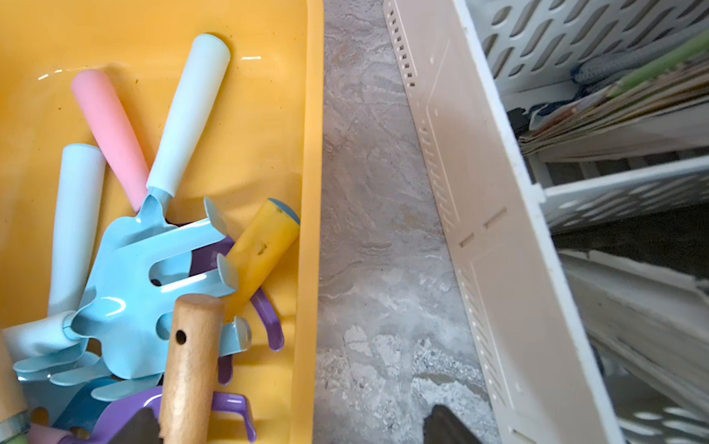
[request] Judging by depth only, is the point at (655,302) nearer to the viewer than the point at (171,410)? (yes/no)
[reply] yes
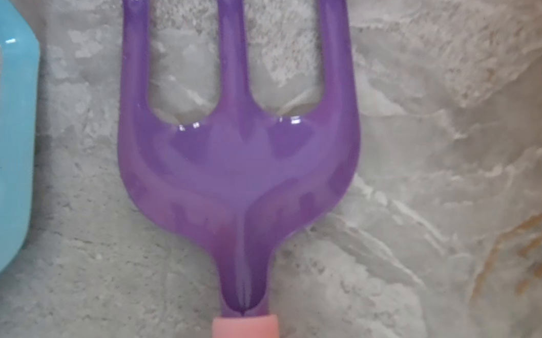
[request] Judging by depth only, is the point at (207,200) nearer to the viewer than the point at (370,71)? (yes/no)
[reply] yes
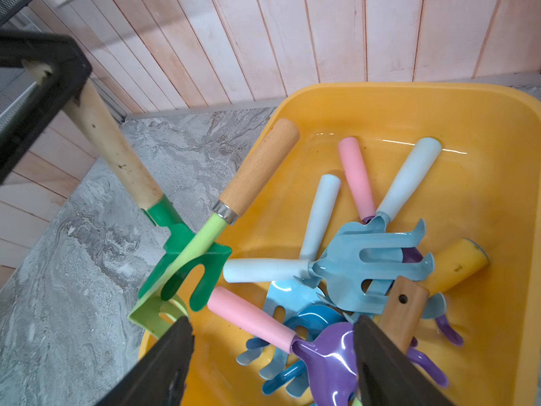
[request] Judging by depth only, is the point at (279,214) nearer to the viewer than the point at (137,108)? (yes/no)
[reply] yes
